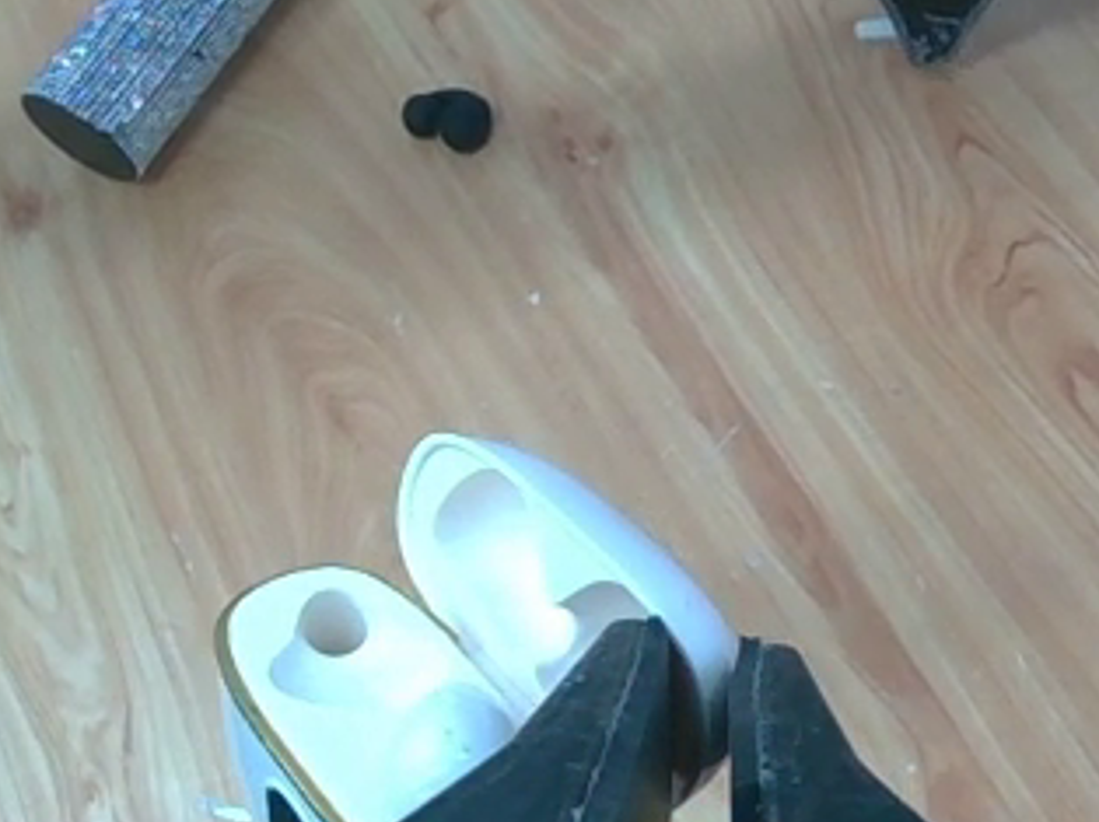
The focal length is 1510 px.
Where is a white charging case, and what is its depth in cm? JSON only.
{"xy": [379, 690], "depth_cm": 15.2}
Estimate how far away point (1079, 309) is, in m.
0.432
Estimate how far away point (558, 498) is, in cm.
16.2
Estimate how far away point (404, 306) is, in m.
0.437
